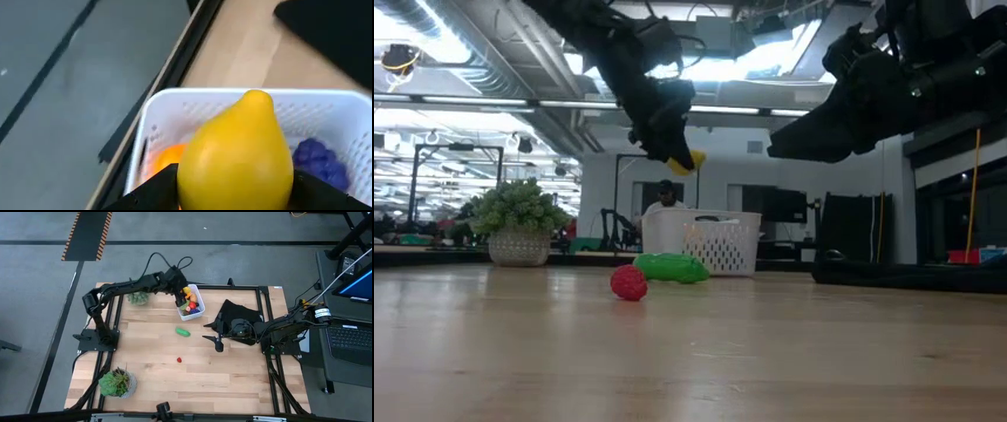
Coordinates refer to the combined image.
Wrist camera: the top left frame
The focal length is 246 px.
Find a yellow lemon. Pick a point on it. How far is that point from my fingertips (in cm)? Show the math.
Where the fingertips would meet: pixel (232, 174), depth ≈ 11.0 cm
Yellow lemon: pixel (235, 171), depth ≈ 7.2 cm
Ahead = object depth − fingertip depth = 7.2 − 11.0 = -3.8 cm
Right of the fingertips ≈ -0.2 cm
Down from the fingertips ≈ -0.7 cm
Total distance = √(ahead² + right² + down²) = √((-3.8)² + (-0.2)² + (-0.7)²) = 3.9 cm
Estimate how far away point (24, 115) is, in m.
1.224
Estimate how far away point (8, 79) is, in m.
1.369
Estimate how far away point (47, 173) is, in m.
1.101
